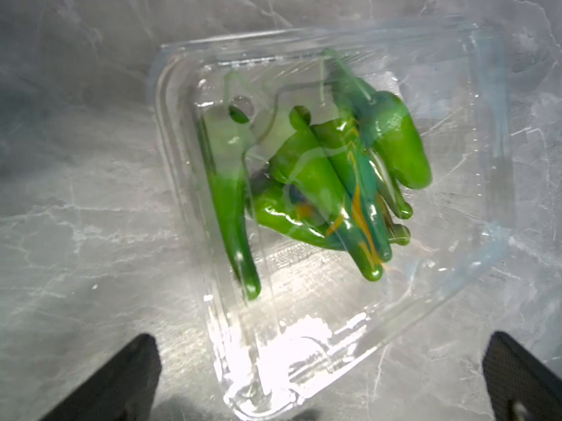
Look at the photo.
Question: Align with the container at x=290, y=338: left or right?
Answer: Left

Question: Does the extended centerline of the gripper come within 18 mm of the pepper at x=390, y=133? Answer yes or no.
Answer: No

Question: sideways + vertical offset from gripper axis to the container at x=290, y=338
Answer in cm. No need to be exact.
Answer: Left by 2 cm and down by 10 cm

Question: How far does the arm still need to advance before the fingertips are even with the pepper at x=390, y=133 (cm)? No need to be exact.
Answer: About 8 cm

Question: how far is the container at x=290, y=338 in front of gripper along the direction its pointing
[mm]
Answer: About 76 mm

